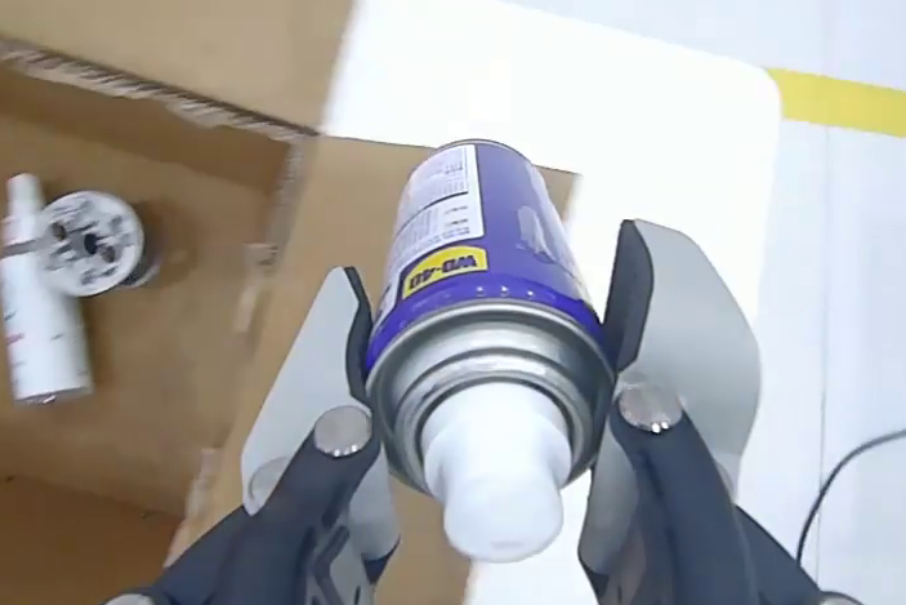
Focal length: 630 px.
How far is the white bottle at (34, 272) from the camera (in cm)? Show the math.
Real span ≈ 14.0 cm
Edge pixels: (19, 174), (54, 400)
Apparent span = √((54 − 19)² + (400 − 174)²) = 229 px
Depth = focal length × real span ÷ apparent span = 630 × 14.0 ÷ 229 = 38.5 cm
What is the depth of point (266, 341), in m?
0.258
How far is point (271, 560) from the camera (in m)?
0.071
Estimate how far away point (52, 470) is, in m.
0.379
